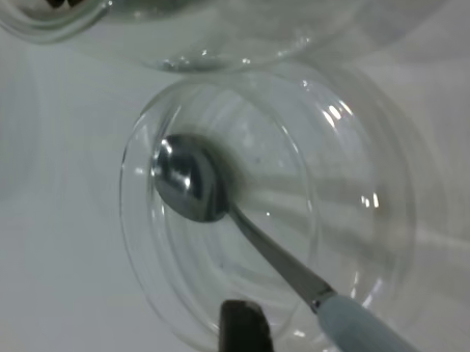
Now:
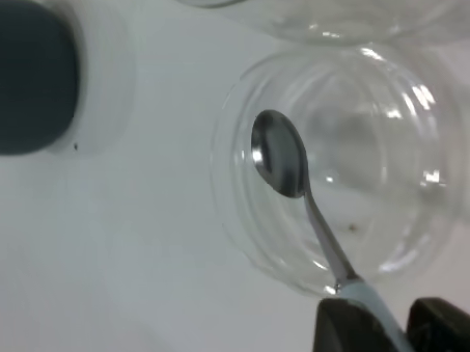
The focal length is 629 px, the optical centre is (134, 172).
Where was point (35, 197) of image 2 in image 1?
out of view
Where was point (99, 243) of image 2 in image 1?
[20, 297]
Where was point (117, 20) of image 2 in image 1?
[14, 50]
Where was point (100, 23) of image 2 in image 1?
out of view
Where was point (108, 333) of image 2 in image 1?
out of view
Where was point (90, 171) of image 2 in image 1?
[5, 218]
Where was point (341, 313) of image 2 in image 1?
on the gripper
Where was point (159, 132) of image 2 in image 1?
[67, 172]
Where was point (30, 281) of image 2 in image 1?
out of view
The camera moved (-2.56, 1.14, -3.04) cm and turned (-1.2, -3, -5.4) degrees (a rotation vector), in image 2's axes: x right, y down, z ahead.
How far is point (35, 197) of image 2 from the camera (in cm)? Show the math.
Same point in image 1: out of view, so can't triangulate
Estimated depth ≈ 41.3 cm
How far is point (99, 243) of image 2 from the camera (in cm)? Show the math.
Same point in image 1: (20, 297)
Lens distortion: small
Without the rotation = (20, 297) rotated by (1.2, 3, 5.4) degrees = (44, 273)
Parallax in x = 44 - 99 = -55 px
Pixels from centre = 44 - 134 = -90 px
Depth = (focal length × move right - pixels from centre × move ahead) / parallax = (629 × (-2.56) - (-90) × (-3.04)) / (-55) = (-1610.24 - 273.6) / (-55) = -1883.84 / (-55) = 34.3 cm
